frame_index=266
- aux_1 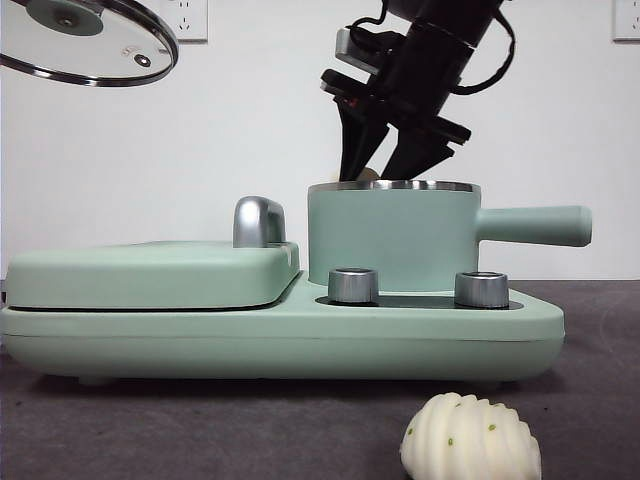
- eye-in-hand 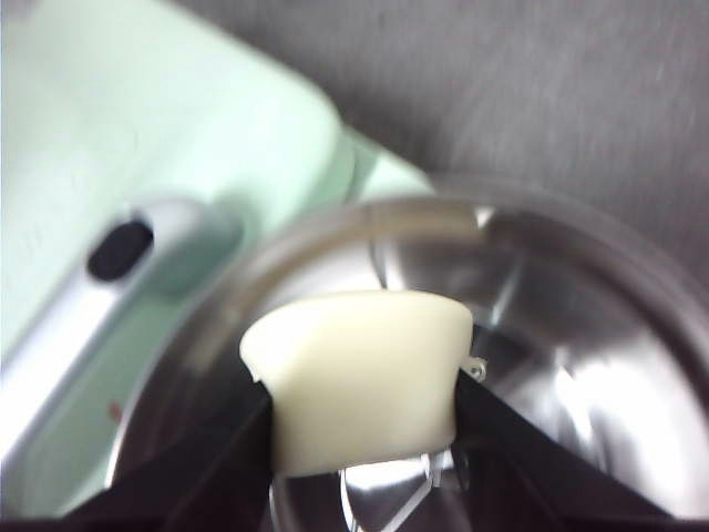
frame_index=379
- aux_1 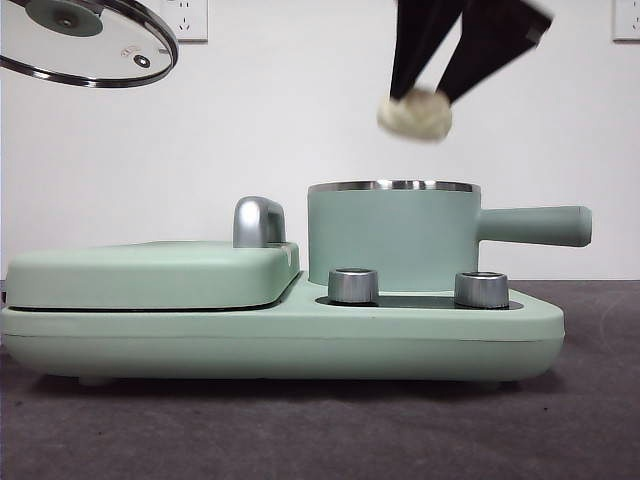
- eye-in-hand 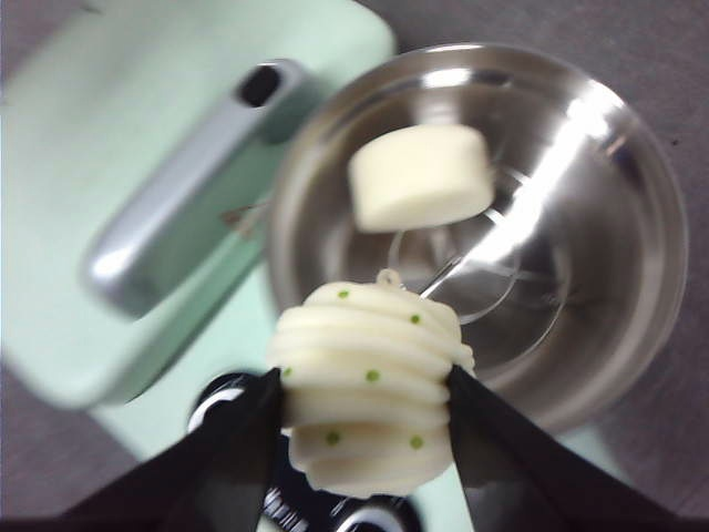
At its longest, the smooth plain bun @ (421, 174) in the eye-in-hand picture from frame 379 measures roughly 63 mm.
